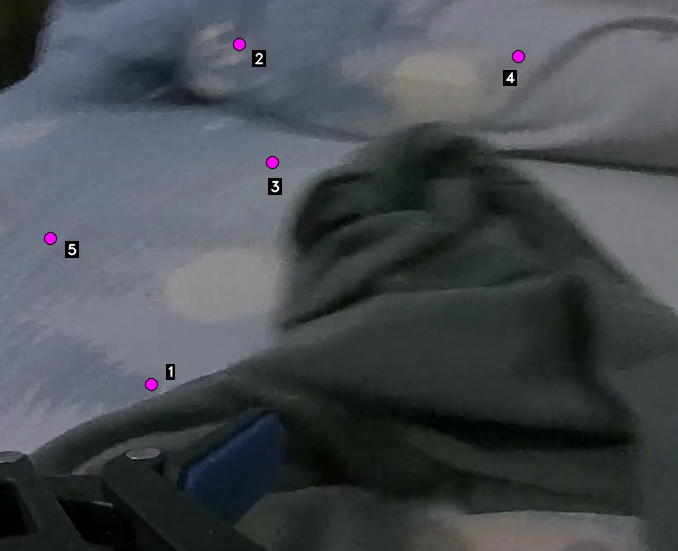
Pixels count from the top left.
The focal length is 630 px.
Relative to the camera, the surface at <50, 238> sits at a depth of 44.2 centimetres.
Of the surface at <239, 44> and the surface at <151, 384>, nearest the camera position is the surface at <151, 384>.
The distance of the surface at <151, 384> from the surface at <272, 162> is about 28.8 centimetres.
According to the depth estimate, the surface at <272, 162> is 55.4 centimetres from the camera.
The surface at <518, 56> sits 54.8 centimetres from the camera.
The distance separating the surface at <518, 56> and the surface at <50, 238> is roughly 43.4 centimetres.
